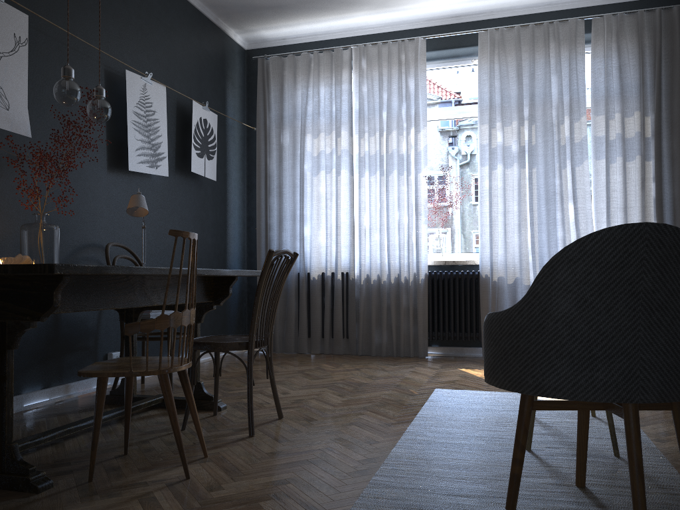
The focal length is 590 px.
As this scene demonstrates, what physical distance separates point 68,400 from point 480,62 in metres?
4.05

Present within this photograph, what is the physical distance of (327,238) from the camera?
5338 millimetres

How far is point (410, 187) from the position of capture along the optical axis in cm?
508

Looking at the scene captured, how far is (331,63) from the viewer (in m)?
5.39

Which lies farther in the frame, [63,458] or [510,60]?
[510,60]

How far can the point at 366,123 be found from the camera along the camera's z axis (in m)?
5.27

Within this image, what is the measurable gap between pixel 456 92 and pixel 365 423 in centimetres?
367

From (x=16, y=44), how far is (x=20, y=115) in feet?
1.19

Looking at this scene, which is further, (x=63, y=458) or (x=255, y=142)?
(x=255, y=142)

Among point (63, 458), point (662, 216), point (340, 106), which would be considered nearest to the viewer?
point (63, 458)

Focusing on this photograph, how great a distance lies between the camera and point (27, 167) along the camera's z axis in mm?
3174

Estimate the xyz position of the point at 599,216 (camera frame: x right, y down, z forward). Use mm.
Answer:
(2069, -379, 4687)

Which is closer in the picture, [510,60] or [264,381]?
[264,381]

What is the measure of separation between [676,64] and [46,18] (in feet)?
14.5

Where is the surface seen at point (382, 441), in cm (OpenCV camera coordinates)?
(18, 74, 244)

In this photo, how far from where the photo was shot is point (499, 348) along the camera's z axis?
5.57 ft

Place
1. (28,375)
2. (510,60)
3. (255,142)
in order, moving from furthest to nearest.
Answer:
(255,142) > (510,60) > (28,375)

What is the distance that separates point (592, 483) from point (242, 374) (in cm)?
277

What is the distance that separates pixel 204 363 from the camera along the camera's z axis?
4783 millimetres

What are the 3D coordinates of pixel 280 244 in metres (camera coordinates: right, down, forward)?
(-0.55, -0.18, 5.47)

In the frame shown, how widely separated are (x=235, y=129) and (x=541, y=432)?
13.4 ft

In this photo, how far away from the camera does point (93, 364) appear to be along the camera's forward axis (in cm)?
209

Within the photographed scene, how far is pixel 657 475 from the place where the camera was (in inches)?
78.4
